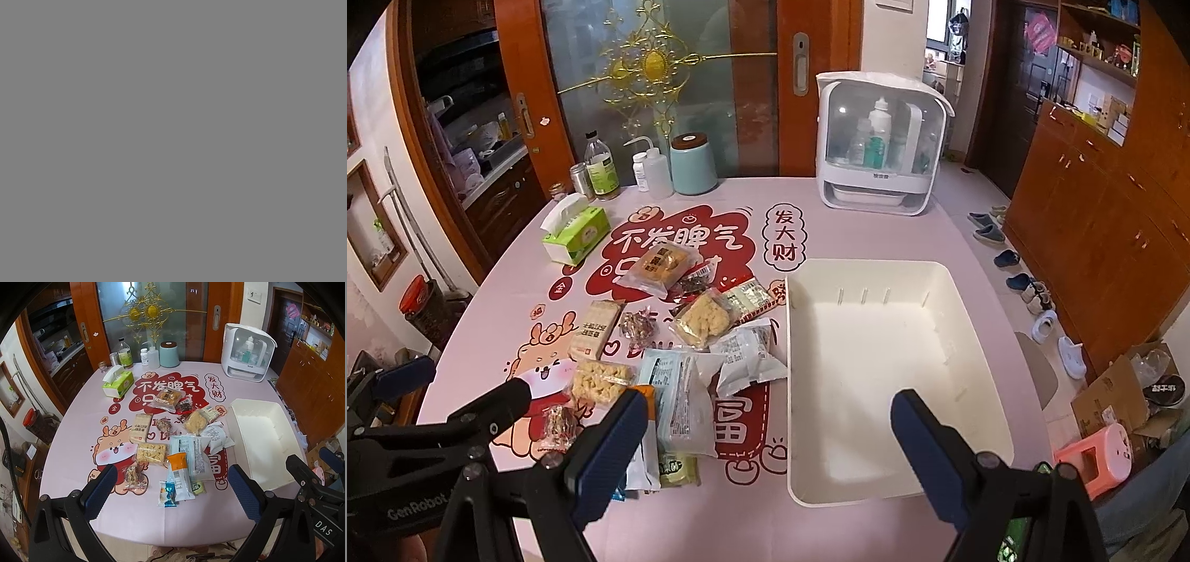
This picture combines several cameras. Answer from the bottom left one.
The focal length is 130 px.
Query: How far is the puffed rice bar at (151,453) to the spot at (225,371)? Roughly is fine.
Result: approximately 0.57 m
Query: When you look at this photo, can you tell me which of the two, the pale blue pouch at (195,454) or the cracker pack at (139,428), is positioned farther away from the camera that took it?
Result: the cracker pack
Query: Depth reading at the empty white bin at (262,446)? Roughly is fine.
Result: approximately 0.40 m
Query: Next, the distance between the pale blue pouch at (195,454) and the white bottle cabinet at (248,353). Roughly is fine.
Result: approximately 0.58 m
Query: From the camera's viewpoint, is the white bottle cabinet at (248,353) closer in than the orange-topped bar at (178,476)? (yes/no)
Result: no
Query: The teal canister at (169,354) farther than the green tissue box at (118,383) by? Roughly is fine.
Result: approximately 0.11 m
